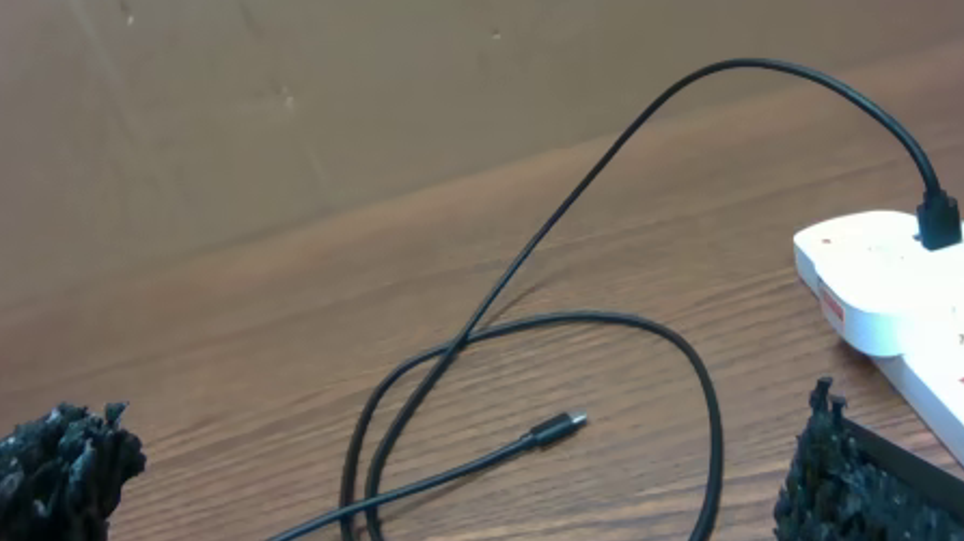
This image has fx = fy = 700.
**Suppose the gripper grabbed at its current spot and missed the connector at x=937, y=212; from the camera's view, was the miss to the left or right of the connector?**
left

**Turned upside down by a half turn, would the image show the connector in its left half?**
yes

